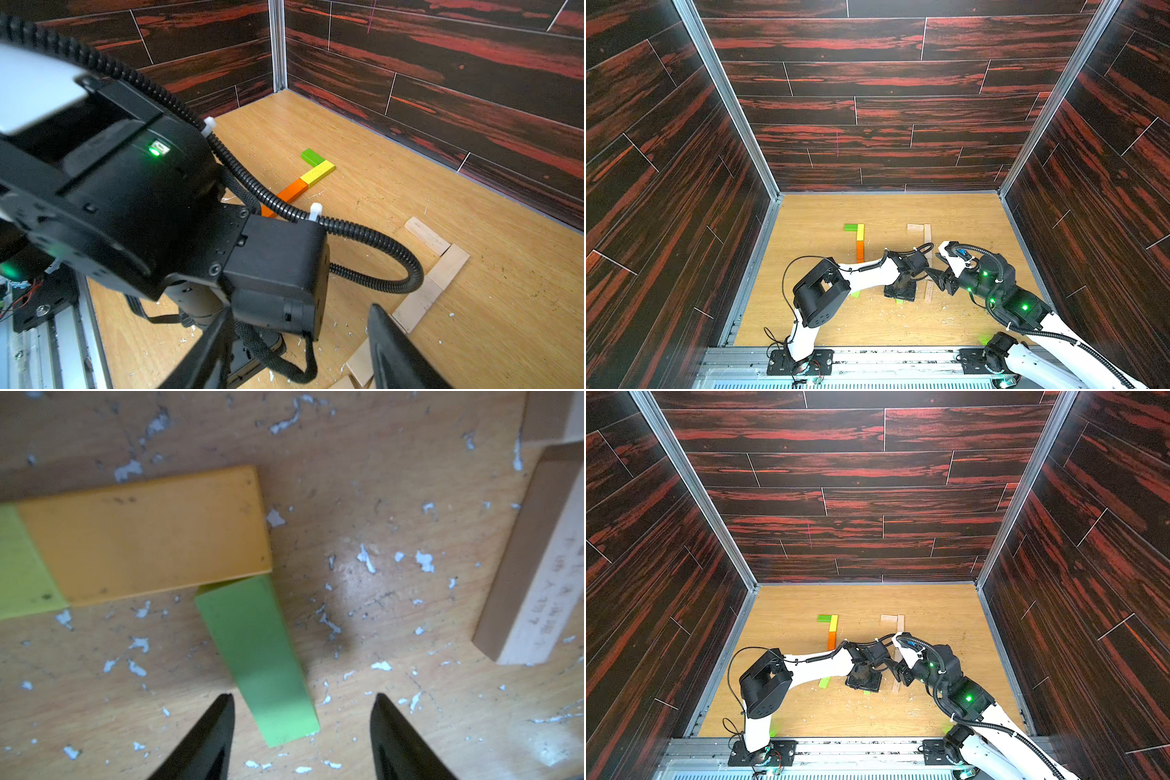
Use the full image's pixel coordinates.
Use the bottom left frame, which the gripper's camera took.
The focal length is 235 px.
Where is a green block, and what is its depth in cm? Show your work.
Pixel: (259, 658)
Endpoints: (229, 670), (294, 648)
Span in pixels = sqrt((294 - 229)^2 + (670 - 648)^2) = 69 px
Actual span: about 2.5 cm
Depth = focal length * actual span / span in pixels = 235 * 2.5 / 69 = 8.5 cm
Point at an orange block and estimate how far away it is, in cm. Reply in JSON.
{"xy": [146, 534], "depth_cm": 6.6}
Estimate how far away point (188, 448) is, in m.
0.069
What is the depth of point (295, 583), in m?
0.090
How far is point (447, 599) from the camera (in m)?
0.102
